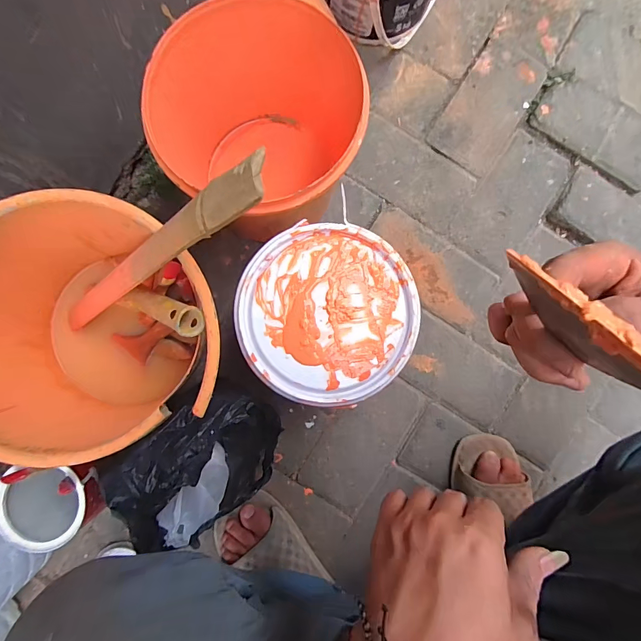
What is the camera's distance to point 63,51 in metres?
0.332

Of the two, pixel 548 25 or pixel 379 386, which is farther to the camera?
pixel 548 25

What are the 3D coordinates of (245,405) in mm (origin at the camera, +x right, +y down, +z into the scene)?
(-87, 97, 437)

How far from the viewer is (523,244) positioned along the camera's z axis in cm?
60.2

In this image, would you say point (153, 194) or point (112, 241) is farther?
point (153, 194)

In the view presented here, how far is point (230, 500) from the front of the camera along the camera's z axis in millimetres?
465

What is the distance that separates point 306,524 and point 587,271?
1.657 feet

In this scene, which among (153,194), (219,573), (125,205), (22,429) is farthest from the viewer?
(153,194)

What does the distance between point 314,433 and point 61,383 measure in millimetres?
332

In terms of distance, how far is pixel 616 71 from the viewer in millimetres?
610

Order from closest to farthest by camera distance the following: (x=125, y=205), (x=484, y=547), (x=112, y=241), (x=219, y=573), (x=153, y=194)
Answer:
(x=484, y=547), (x=219, y=573), (x=125, y=205), (x=112, y=241), (x=153, y=194)

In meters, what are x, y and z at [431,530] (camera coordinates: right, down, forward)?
(0.059, 0.114, 0.214)

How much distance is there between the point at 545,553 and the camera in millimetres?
236

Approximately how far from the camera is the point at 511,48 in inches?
23.80

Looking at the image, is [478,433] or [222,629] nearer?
[222,629]

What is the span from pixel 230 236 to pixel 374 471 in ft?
1.318

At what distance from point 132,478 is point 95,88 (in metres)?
0.404

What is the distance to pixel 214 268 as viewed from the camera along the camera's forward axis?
547mm

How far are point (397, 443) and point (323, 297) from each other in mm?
302

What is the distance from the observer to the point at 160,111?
1.342 ft

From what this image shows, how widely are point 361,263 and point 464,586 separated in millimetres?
262

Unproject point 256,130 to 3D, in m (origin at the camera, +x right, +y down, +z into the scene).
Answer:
(-0.094, -0.277, 0.551)

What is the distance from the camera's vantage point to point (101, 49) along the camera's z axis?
0.364 m
